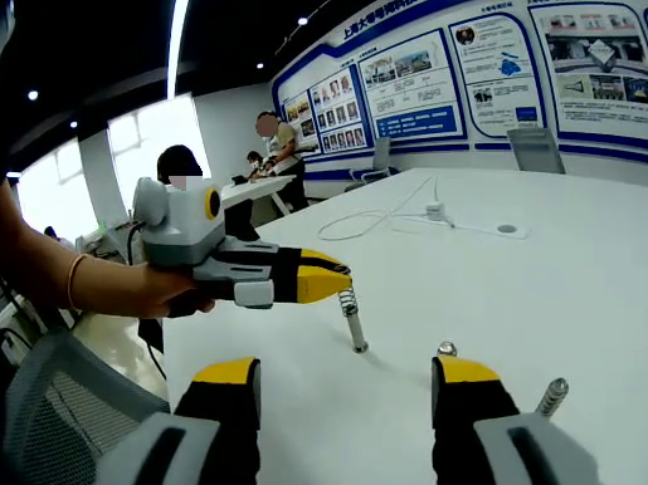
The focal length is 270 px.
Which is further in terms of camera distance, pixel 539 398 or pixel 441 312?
pixel 441 312

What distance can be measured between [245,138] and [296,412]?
506.3 cm

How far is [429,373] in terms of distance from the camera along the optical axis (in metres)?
0.211

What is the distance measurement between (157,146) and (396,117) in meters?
3.901

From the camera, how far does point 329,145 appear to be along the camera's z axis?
3.707 meters

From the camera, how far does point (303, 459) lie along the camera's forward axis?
0.526 feet

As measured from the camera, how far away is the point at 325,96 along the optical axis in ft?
10.804

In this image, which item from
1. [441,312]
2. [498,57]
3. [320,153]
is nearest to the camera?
[441,312]

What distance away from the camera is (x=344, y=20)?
2.378m

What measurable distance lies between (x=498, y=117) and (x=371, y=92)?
1.505 m

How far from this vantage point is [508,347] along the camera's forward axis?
199mm

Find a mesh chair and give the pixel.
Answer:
(52,416)

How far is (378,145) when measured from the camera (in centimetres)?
278.7

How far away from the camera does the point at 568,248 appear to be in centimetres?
29.3

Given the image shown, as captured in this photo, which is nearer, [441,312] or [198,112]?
[441,312]

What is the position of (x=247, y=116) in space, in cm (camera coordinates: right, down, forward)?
(-150.3, -238.0, 448.4)

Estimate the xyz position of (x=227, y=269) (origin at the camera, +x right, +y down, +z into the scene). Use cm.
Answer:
(-7.8, 2.2, 20.2)

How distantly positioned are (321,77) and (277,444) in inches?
153.71
